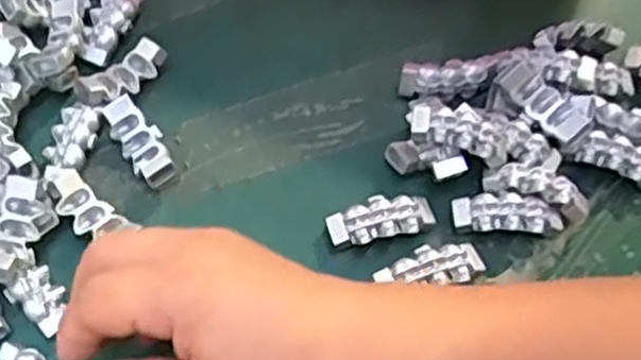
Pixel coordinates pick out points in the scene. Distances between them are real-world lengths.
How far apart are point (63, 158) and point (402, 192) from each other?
158 mm

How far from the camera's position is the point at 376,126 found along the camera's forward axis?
392 mm

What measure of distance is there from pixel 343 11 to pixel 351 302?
0.641 ft

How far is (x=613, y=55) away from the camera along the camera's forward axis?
1.393 feet

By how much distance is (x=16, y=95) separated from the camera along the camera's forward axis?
34.4 centimetres

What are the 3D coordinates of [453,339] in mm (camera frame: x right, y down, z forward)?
(45, 56, 273)

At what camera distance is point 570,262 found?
1.214 ft

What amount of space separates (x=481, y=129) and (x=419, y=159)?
0.030 m

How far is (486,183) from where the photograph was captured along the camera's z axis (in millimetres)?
373

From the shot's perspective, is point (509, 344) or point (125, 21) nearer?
point (509, 344)

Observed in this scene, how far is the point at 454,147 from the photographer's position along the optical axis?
36.6 centimetres

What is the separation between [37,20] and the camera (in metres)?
0.379

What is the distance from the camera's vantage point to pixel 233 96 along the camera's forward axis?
38.9 cm

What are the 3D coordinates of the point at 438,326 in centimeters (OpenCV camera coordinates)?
(4.1, 5.3, 27.8)

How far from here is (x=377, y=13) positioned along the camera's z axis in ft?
1.417

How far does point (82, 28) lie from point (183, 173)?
0.299 feet

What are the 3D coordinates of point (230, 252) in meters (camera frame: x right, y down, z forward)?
(-0.032, 0.025, 0.266)

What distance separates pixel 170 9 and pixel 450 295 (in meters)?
0.221
